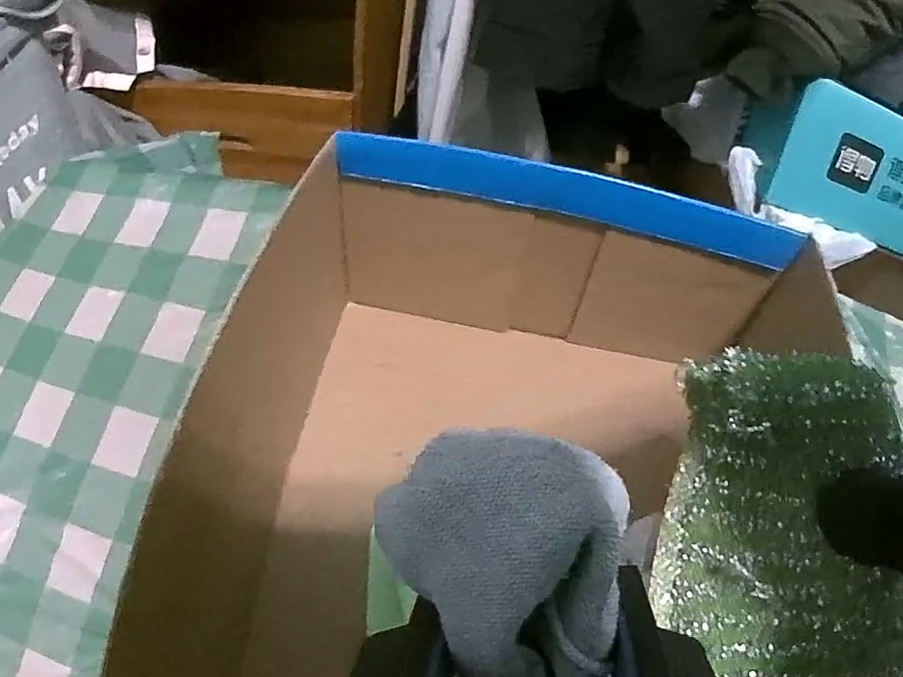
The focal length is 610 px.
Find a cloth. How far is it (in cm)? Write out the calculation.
Location: (503, 527)
Endpoints: (438, 609), (628, 503)
Span in pixels = √((628 − 438)² + (609 − 503)²) = 218 px
Real span ≈ 3.4 cm
Depth = focal length × real span ÷ span in pixels = 610 × 3.4 ÷ 218 = 9.5 cm
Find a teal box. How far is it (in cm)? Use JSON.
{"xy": [841, 159], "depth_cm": 47.8}
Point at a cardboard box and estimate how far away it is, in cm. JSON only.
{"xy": [425, 289], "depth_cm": 31.0}
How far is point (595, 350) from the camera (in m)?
0.336
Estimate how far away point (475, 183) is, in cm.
25.2
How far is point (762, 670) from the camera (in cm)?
11.7
